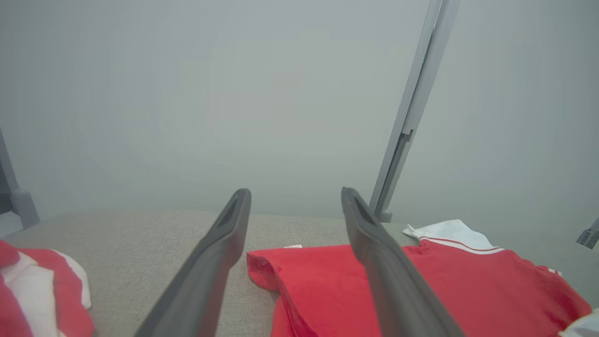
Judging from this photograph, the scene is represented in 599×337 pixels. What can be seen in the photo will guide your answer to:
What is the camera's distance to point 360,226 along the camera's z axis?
8.2 centimetres

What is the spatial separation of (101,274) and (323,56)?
561 mm

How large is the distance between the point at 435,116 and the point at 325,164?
335 mm

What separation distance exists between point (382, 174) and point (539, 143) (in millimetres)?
526

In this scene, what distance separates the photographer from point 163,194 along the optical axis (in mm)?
623

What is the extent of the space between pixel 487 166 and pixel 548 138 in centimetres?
21.5

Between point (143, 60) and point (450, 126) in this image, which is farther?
point (450, 126)

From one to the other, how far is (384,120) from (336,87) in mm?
164

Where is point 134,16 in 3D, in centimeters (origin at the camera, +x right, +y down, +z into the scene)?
(-33.7, -33.5, 45.2)

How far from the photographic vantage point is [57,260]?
22.2 centimetres

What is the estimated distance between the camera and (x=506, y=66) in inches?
23.21

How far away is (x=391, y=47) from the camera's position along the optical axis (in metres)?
0.546

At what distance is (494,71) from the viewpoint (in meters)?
0.594

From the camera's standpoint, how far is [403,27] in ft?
1.741

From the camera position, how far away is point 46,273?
17.5cm

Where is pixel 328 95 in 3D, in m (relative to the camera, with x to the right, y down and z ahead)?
(0.074, -0.209, 0.575)

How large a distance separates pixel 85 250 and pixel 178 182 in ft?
1.202

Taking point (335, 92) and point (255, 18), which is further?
point (335, 92)

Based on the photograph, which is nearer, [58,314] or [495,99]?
[58,314]

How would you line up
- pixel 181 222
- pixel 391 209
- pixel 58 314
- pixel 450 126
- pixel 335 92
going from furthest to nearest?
1. pixel 391 209
2. pixel 450 126
3. pixel 335 92
4. pixel 181 222
5. pixel 58 314

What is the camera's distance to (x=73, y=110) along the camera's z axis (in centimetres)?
50.8

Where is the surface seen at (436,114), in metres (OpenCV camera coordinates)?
(0.383, -0.179, 0.632)

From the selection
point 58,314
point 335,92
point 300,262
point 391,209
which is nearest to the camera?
point 58,314
